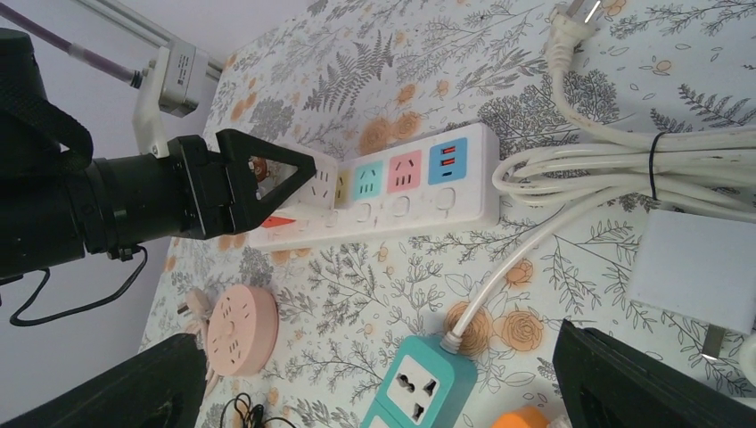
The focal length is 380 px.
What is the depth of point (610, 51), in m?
0.27
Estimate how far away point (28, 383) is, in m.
0.59
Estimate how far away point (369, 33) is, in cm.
47.1
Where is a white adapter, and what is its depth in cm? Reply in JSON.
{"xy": [695, 267], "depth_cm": 18.5}
